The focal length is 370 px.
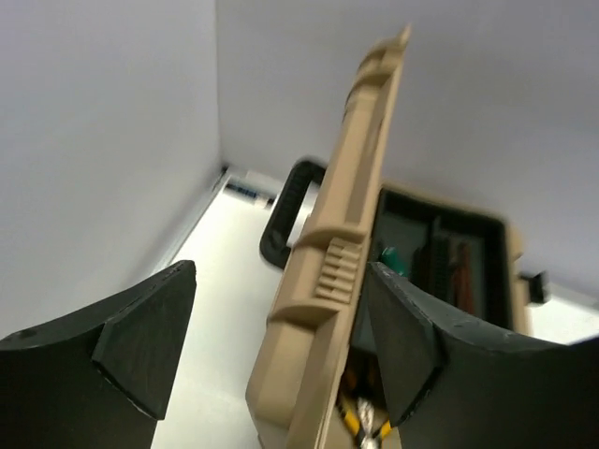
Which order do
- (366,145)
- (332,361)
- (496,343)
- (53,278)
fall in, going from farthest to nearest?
(53,278) > (366,145) > (332,361) > (496,343)

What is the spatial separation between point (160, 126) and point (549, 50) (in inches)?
20.96

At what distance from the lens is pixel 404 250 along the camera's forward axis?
586 mm

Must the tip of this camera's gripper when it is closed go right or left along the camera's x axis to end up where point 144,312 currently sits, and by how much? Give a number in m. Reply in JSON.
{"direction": "left", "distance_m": 0.035}

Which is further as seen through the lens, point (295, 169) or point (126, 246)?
point (126, 246)

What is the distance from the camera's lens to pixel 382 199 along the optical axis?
59.1 cm

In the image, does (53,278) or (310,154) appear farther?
(310,154)

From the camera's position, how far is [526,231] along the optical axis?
26.82 inches

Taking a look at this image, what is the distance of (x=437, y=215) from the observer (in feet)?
1.973

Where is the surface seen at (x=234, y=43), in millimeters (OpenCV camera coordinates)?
(-96, -306, 604)

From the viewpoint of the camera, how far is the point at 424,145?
624 mm

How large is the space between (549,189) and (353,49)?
0.395 metres

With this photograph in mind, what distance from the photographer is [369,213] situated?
233 millimetres

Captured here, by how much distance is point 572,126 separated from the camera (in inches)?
20.34

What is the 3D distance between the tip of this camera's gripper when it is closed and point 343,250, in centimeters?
8.3

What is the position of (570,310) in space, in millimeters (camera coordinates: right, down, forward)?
(550, 162, 718)

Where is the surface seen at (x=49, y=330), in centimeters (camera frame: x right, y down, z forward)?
(-5.2, 2.2, 7.8)

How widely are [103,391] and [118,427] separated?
0.013 meters

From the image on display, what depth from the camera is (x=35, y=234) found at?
0.387m

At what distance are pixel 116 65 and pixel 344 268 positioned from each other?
1.207 ft

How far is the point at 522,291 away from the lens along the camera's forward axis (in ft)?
1.691

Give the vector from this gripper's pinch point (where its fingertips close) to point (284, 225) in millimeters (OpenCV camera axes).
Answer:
(-2, -19, 202)

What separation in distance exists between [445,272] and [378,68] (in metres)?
0.295

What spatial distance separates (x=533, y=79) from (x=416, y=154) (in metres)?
0.201

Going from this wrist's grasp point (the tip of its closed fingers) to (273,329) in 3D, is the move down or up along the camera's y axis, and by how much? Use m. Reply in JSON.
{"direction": "down", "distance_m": 0.041}

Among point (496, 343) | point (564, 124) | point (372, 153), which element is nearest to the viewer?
point (496, 343)
